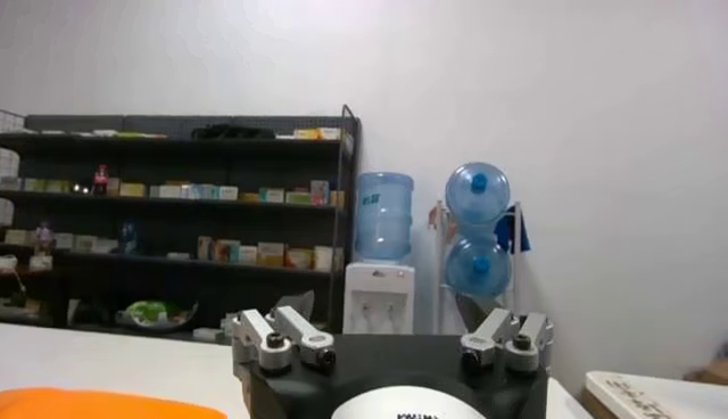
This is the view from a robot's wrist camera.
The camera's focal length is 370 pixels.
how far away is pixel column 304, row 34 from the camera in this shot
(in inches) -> 85.2 in
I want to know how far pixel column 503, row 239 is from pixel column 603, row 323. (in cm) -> 73.5 cm
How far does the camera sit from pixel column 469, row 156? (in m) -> 1.974 m
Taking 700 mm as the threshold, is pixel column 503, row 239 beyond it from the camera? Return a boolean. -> True
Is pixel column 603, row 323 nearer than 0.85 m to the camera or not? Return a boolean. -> False
